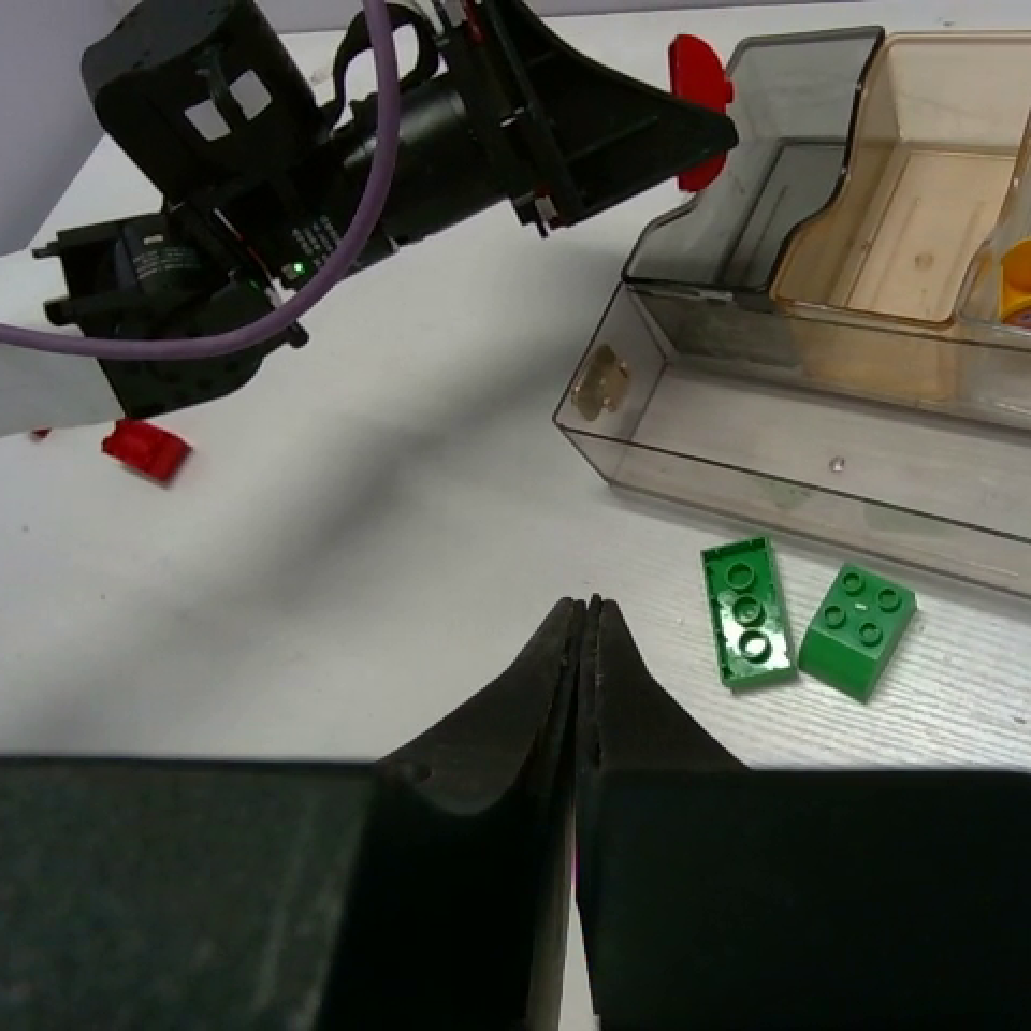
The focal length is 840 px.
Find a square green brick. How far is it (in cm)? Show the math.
Pixel: (853, 634)
Opposite edges: (829, 682), (884, 578)
Apparent size = sqrt((884 - 829)^2 + (682 - 578)^2) = 118 px
Real size: about 4.9 cm
Distance = focal length * real size / apparent size = 840 * 4.9 / 118 = 34.9 cm
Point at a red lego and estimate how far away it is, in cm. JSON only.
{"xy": [138, 445], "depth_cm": 56.2}
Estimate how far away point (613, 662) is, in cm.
11.2
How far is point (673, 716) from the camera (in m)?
0.094
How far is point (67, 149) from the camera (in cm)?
82.9
